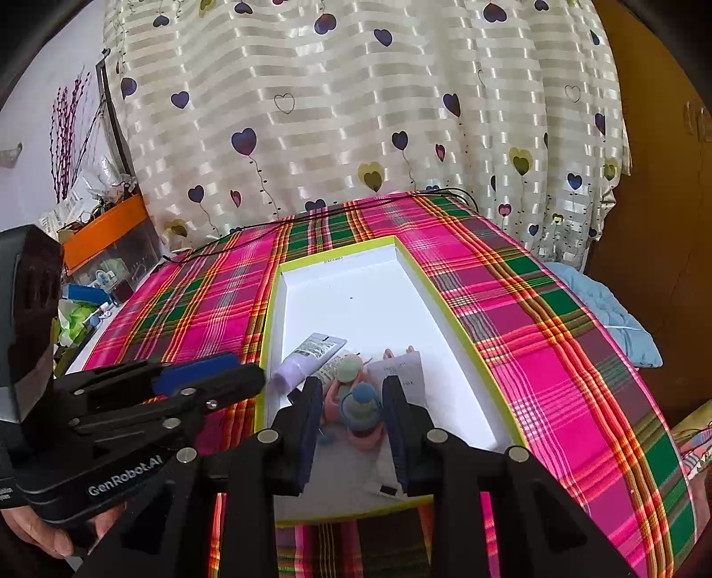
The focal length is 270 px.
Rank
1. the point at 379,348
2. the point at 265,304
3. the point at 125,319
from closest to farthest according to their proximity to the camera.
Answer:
the point at 379,348, the point at 265,304, the point at 125,319

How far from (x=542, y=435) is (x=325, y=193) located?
2.006ft

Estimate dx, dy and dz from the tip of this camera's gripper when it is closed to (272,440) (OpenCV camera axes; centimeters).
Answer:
(-2.7, 0.4, -5.2)

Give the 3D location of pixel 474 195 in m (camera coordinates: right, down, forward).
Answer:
(0.311, -0.302, 0.608)

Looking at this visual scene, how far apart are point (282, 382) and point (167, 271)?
1.761ft

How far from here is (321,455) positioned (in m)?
0.17

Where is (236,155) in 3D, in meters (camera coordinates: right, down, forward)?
(-0.271, -0.365, 0.515)

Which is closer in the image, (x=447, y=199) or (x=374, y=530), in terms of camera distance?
(x=374, y=530)

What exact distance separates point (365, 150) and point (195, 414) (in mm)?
610

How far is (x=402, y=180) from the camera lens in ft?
1.93

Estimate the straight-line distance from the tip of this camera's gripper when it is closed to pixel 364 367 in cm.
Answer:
6.4

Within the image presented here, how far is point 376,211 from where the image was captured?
1.663 feet

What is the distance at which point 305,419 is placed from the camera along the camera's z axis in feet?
0.29

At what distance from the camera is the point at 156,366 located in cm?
14.0

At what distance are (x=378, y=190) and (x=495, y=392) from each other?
56.7 cm

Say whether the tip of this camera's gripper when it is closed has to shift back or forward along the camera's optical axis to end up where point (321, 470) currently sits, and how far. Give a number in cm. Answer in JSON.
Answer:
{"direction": "forward", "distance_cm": 2.9}

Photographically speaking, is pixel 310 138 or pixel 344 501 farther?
pixel 310 138

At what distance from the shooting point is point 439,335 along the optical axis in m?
0.23

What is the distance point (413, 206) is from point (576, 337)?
0.40 m

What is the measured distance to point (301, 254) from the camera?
1.371 feet

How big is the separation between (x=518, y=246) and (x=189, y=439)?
399 millimetres

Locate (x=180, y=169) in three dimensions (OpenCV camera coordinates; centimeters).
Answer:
(-42.1, -34.9, 49.8)

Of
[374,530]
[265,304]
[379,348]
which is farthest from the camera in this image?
[265,304]

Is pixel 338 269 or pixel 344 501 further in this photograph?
pixel 338 269

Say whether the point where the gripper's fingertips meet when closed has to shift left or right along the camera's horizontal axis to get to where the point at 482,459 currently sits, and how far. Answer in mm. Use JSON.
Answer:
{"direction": "right", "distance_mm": 39}

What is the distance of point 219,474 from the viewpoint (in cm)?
6.4

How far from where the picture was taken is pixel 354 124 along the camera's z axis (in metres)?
0.50
